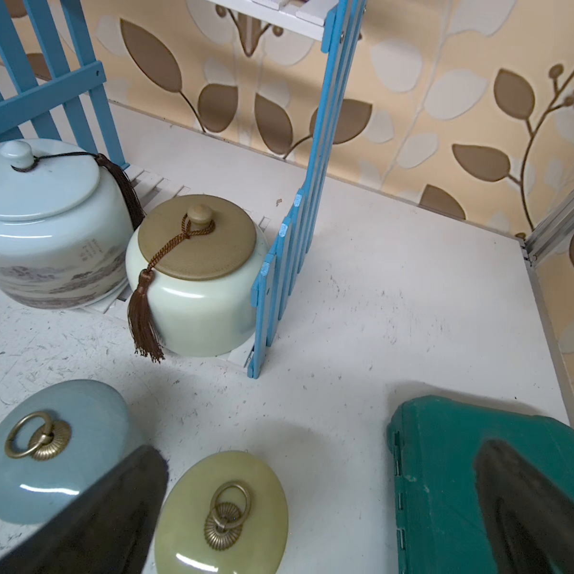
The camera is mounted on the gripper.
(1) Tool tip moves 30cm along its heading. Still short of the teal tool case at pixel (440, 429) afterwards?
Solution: No
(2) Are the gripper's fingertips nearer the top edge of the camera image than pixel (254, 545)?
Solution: Yes
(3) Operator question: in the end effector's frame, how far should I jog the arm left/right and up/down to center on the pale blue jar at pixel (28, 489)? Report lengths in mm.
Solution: Left: 165mm, then down: 94mm
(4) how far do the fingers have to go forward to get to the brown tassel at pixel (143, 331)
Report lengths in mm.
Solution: Around 165mm
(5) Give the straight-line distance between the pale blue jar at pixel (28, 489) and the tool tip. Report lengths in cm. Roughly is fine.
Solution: Around 20cm
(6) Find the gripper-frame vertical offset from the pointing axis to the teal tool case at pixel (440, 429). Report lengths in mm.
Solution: Down: 160mm
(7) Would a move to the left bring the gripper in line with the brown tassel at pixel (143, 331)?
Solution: Yes
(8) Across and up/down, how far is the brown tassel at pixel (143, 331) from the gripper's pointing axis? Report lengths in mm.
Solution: Left: 150mm, then down: 72mm
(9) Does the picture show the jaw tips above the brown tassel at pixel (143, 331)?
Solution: No
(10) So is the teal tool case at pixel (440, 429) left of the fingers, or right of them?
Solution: Right
